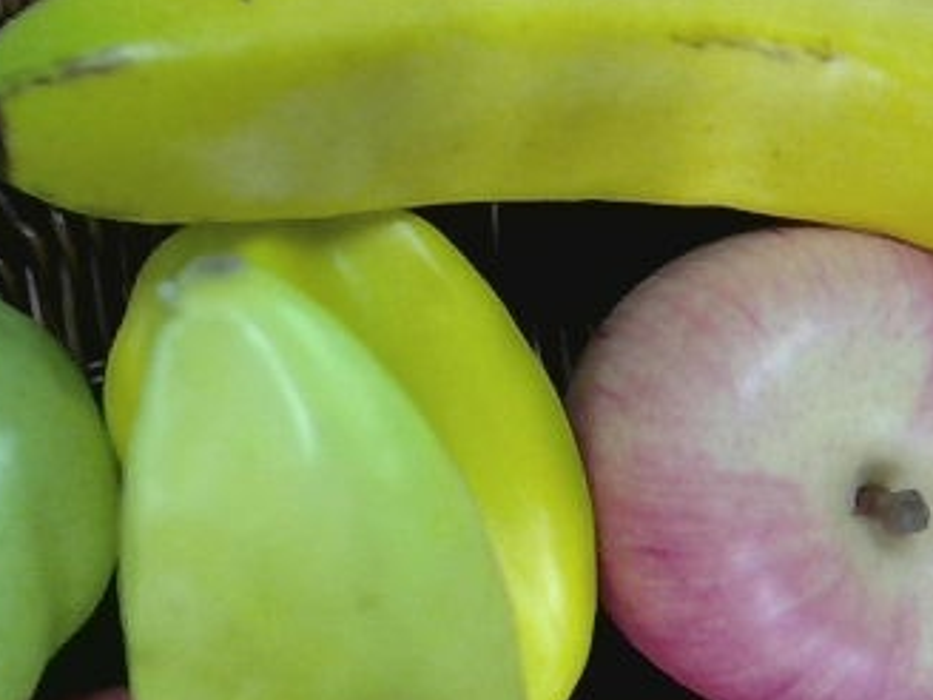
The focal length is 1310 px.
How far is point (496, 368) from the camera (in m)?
0.190
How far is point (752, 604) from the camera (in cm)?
19.2
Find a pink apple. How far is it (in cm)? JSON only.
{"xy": [840, 456], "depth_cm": 19.2}
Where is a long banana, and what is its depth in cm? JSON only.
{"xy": [311, 593], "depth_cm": 13.4}
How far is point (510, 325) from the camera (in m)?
0.198
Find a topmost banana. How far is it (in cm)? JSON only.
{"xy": [487, 58], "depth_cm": 17.8}
